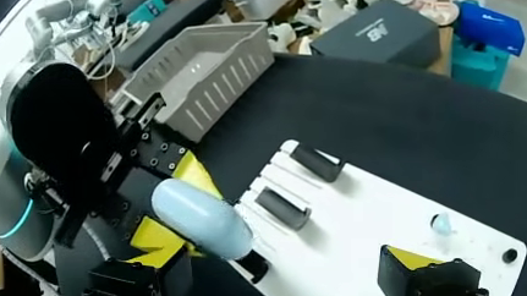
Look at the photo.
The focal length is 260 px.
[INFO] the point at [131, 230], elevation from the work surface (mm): 159
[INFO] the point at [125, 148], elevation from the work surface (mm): 168
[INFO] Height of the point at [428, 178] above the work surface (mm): 0
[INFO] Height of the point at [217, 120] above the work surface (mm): 0
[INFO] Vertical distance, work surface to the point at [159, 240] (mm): 152
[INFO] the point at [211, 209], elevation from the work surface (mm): 157
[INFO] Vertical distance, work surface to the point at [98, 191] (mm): 166
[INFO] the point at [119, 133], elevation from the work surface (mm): 177
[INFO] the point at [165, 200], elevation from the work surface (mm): 168
